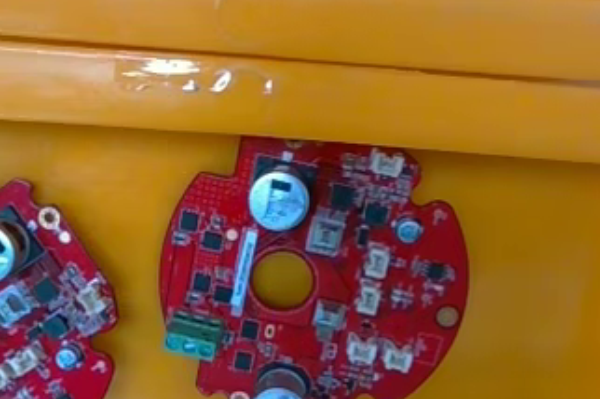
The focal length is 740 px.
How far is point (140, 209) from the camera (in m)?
0.218
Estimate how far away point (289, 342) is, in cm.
22.5
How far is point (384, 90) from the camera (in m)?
0.145
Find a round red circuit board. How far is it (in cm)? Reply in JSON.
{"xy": [386, 291], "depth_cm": 21.4}
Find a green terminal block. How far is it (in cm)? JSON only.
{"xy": [194, 338], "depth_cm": 21.6}
